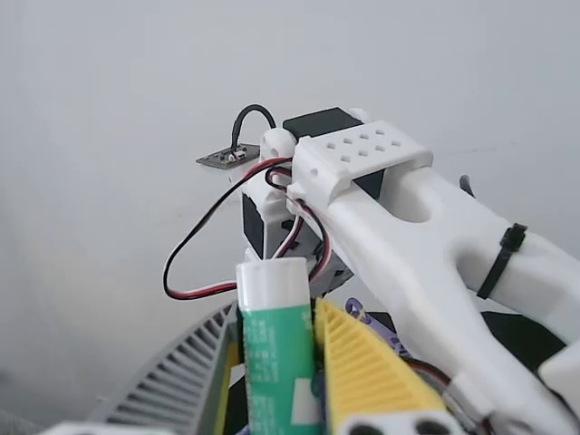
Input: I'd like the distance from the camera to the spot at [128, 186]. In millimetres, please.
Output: About 812 mm
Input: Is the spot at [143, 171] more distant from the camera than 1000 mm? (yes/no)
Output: No
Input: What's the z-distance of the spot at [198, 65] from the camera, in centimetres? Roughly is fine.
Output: About 64 cm
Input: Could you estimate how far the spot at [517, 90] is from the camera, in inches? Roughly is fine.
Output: About 17 in
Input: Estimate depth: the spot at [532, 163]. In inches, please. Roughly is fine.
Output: About 17 in
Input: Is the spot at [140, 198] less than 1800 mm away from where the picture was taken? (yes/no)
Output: Yes
